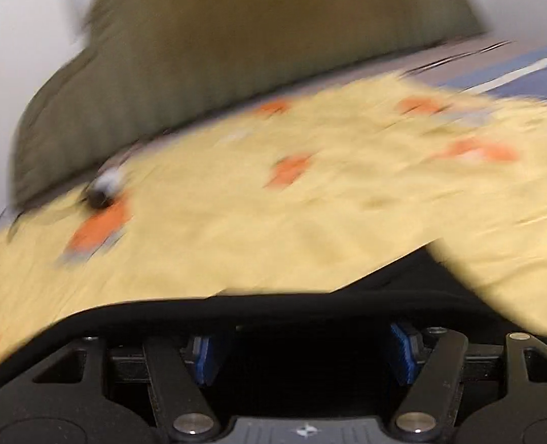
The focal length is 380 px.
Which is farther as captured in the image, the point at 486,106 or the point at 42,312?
the point at 486,106

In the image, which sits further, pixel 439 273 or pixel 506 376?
pixel 439 273

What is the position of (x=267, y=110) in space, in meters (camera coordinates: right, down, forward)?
(-0.015, -0.253, 0.836)

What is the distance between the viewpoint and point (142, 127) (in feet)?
3.64

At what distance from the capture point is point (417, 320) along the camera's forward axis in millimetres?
103

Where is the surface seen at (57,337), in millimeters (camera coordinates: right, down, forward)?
(-57, 29, 84)

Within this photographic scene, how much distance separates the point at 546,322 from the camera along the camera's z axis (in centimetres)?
16.6

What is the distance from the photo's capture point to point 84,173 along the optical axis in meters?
1.08

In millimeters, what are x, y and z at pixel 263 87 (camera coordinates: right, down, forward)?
(-37, -438, 1192)

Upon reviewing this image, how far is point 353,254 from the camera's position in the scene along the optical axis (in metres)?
0.29

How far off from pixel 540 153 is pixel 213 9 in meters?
1.03

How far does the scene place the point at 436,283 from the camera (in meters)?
0.23

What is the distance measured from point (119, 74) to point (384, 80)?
2.514ft

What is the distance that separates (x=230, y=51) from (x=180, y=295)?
1003 mm

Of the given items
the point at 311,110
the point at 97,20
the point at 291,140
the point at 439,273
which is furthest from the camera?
the point at 97,20

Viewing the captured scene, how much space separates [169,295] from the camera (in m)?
0.30

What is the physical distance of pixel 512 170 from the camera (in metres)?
0.31

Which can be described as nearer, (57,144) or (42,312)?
(42,312)

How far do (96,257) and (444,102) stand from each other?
577mm

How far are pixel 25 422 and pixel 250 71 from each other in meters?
1.22

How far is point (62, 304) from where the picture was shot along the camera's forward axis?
1.117 ft

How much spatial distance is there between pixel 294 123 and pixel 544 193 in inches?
18.73

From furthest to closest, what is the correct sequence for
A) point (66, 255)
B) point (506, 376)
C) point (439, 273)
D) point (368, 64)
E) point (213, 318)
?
point (368, 64) → point (66, 255) → point (439, 273) → point (213, 318) → point (506, 376)
